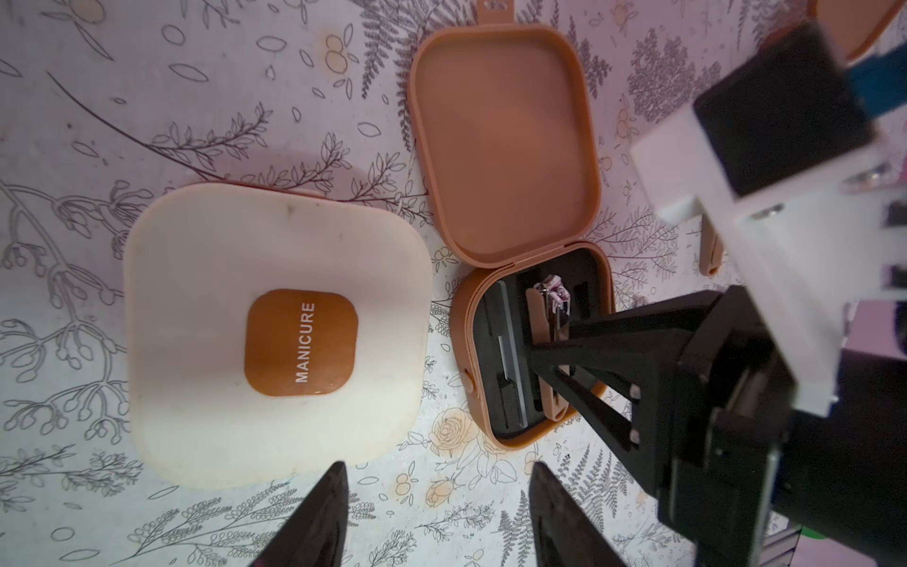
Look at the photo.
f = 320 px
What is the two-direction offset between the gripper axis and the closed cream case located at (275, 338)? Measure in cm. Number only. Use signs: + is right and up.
[-6.2, 2.1]
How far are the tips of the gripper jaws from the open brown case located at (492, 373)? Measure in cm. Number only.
8.4
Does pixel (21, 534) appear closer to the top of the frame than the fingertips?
no
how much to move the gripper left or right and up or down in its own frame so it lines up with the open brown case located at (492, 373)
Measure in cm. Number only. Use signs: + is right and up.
[2.7, -2.8]
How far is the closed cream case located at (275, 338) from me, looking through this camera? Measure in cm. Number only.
11.7
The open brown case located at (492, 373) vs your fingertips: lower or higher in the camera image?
higher
